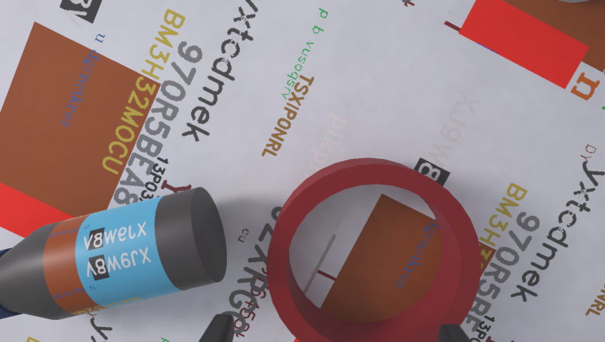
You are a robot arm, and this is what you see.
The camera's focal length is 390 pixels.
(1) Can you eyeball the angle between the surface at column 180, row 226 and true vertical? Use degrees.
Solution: 60 degrees
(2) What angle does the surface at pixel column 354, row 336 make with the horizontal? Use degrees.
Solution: 90 degrees
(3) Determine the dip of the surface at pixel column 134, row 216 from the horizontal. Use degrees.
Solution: 54 degrees
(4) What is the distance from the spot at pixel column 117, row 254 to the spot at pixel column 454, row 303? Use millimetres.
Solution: 142 mm
